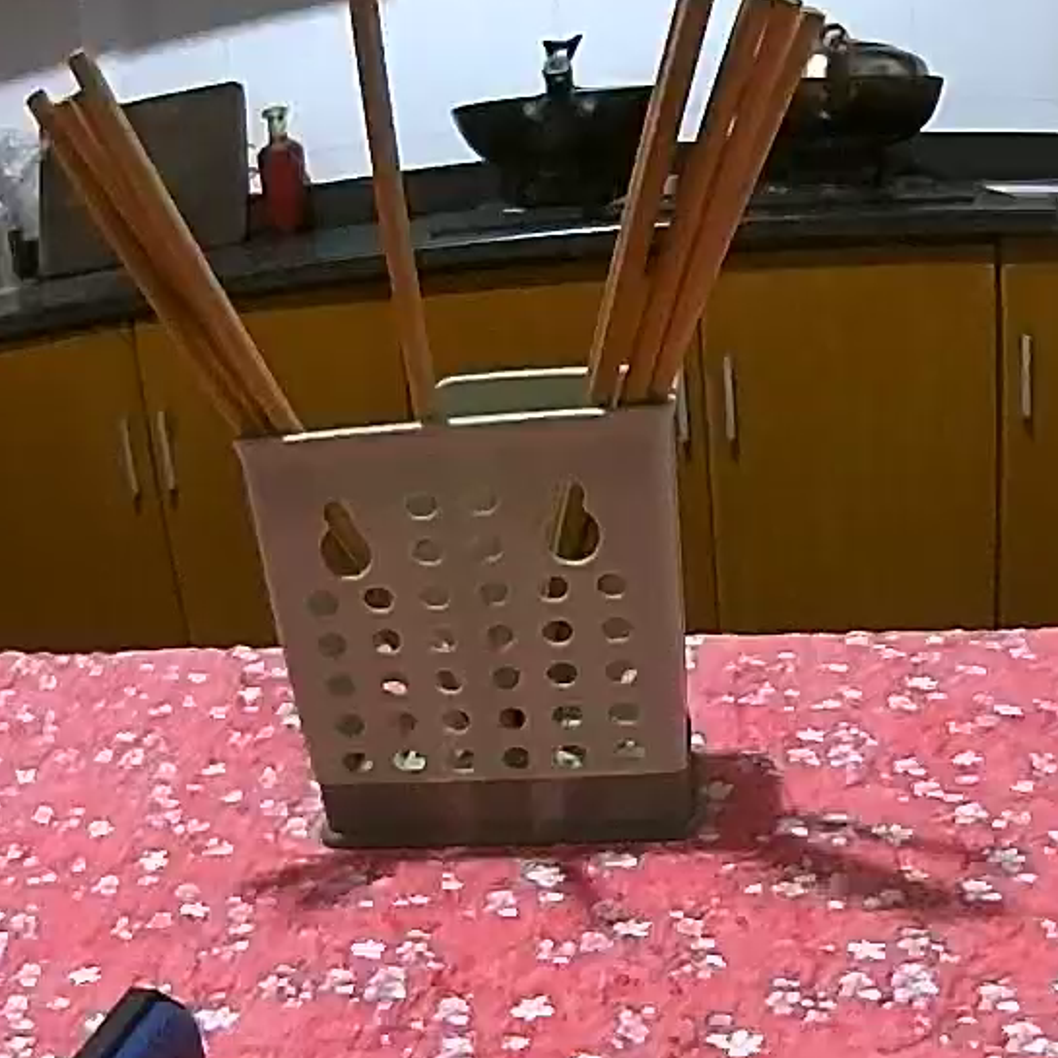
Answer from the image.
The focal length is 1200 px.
Query: Straight-line distance, the chopstick seen at 647,189 to the pale perforated utensil holder seen at 486,688?
Result: ~16.3 cm
Query: Quick check: width of the pale perforated utensil holder?
Result: ~12.8 cm
